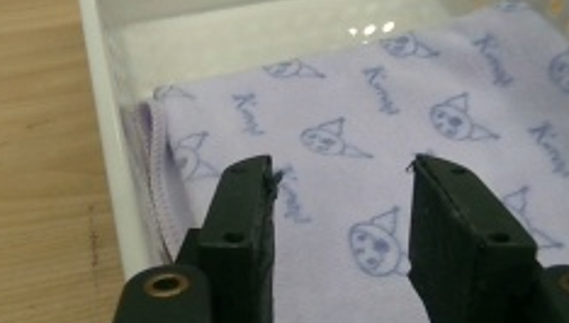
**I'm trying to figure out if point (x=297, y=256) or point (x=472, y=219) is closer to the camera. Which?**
point (x=472, y=219)

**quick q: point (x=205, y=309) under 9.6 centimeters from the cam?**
yes

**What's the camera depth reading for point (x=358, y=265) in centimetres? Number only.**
17.5

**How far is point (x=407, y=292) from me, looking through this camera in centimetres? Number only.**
17.2

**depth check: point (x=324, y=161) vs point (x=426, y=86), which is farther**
point (x=426, y=86)

